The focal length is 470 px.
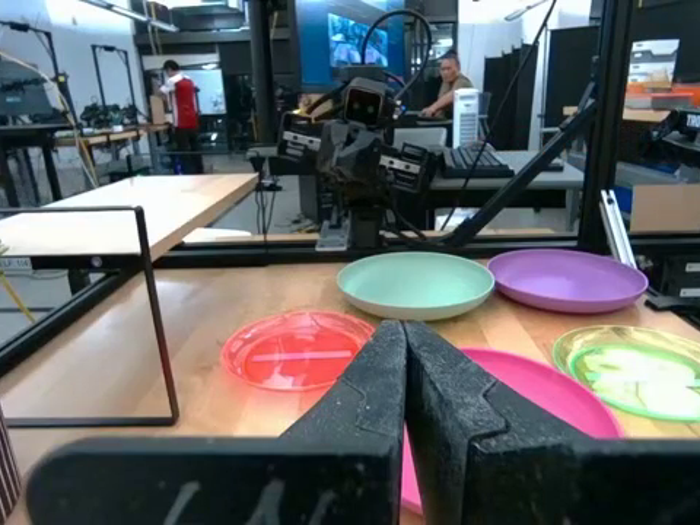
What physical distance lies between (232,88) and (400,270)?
4147 millimetres

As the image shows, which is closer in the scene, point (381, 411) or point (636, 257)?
point (381, 411)

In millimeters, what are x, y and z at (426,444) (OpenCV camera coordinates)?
(13, 31, 80)

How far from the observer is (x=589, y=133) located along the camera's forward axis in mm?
709

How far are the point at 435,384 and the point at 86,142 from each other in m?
4.46

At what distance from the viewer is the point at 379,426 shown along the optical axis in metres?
0.06

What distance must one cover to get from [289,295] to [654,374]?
0.42 metres

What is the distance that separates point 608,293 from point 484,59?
4.32 metres

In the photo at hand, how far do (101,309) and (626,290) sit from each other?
2.197ft

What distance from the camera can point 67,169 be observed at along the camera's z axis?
4146mm

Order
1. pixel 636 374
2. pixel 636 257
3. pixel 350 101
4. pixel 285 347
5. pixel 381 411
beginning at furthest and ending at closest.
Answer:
pixel 636 257, pixel 350 101, pixel 285 347, pixel 636 374, pixel 381 411

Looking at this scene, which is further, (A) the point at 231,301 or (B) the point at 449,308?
(A) the point at 231,301

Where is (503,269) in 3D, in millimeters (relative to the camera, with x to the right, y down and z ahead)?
(218, 9, 665)

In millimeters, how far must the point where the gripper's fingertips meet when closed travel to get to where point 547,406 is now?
311

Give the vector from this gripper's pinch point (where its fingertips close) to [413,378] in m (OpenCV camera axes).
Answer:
(-0.001, 0.001, -0.024)

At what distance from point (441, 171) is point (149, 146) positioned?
12.716 ft

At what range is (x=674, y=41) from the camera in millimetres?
2442

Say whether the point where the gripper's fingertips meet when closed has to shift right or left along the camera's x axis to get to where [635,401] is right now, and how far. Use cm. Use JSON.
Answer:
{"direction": "right", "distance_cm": 22.6}

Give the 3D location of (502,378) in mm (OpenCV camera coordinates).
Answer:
(133, 101, 408)

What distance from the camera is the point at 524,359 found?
16.09 inches

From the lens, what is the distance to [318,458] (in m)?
0.04

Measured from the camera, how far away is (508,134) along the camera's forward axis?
3.78m

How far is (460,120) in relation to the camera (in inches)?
64.32

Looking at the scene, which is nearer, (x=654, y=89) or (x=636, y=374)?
(x=636, y=374)

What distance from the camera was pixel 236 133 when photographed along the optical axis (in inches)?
173.07

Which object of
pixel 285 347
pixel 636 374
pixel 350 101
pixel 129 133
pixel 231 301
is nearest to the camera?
pixel 636 374

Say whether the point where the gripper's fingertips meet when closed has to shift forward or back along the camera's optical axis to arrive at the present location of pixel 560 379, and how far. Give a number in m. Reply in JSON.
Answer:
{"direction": "forward", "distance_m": 0.271}
